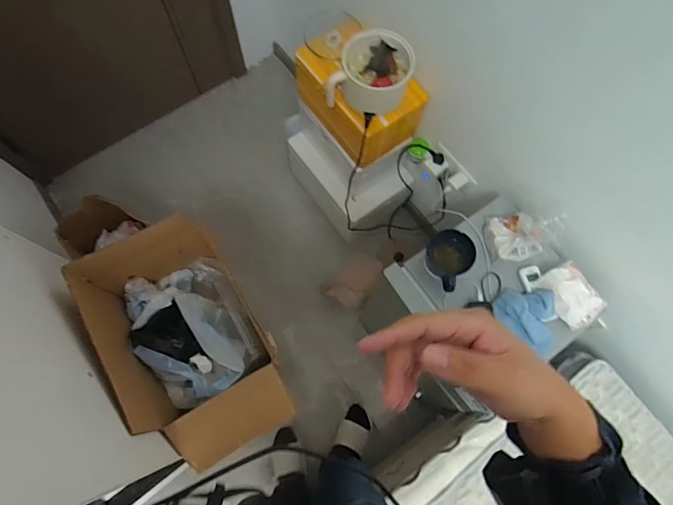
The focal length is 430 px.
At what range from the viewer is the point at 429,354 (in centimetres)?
29.1

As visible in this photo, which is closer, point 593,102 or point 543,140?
point 593,102

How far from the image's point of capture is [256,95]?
1.92 metres

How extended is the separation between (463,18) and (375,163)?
443 millimetres

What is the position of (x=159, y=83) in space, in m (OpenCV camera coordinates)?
(-0.750, -0.715, 1.803)

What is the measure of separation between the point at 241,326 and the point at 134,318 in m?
0.28

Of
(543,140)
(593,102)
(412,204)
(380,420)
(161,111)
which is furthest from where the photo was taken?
(161,111)

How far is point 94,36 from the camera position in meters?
1.60

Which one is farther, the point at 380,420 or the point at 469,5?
the point at 380,420

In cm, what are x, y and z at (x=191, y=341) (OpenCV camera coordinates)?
(-31.2, 19.2, 92.1)

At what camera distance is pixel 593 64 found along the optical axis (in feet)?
2.93

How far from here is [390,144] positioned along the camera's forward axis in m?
1.28

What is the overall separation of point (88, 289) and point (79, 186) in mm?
1197

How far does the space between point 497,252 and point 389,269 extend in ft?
0.80

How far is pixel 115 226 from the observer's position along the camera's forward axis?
4.140 feet

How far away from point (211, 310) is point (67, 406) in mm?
319

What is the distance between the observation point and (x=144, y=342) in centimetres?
91.5

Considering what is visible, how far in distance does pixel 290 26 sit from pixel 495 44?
1202mm

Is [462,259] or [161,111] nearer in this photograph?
[462,259]

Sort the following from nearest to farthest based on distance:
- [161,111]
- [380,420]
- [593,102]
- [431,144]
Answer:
[593,102] → [431,144] → [380,420] → [161,111]

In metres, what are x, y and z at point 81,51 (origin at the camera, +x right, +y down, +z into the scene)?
(-0.955, -0.752, 1.599)

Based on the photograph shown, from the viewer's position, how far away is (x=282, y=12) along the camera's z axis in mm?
1930

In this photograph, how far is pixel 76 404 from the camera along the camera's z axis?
84.1 centimetres
